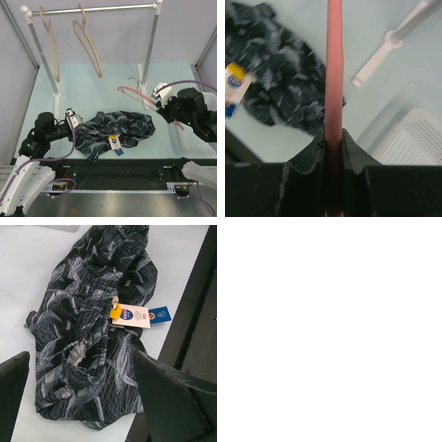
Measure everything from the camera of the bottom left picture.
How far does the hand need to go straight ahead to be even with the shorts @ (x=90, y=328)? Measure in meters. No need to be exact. It's 0.12 m.
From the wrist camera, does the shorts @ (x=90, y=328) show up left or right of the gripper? That's right.
